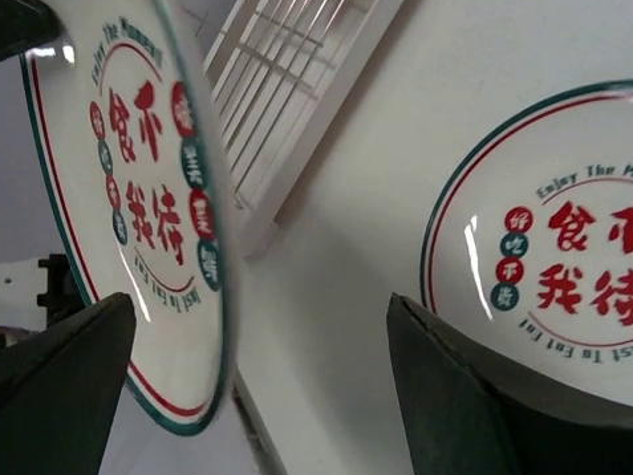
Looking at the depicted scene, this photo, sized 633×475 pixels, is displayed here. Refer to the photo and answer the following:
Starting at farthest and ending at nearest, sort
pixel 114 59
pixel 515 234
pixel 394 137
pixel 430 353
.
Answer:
pixel 394 137 → pixel 515 234 → pixel 114 59 → pixel 430 353

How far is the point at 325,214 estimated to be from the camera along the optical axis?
0.479m

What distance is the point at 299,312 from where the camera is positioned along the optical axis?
470mm

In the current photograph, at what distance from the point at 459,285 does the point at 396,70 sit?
21.1 cm

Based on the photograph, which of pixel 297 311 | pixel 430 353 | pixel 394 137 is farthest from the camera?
pixel 297 311

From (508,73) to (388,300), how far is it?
18.5cm

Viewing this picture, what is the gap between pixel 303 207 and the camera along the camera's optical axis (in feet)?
1.648

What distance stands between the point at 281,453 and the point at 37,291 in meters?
0.297

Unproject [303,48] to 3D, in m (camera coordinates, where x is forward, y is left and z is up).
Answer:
(0.549, 0.015, 0.199)

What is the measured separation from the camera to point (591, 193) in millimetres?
308

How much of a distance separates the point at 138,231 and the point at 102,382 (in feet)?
0.361

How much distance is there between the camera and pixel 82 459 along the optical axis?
10.6 centimetres

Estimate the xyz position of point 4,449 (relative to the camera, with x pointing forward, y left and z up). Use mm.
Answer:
(75, 48, -32)

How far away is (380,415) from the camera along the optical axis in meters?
0.380

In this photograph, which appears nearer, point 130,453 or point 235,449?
point 235,449

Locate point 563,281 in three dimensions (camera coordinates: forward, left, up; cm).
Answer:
(30.7, -14.2, -2.6)

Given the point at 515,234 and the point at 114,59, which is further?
the point at 515,234

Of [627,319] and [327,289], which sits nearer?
[627,319]

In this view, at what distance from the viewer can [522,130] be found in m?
0.336

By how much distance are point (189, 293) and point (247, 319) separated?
1.138ft

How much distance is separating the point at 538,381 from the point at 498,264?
0.865 feet

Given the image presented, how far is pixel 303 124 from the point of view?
0.466m

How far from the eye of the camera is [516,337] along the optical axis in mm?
315
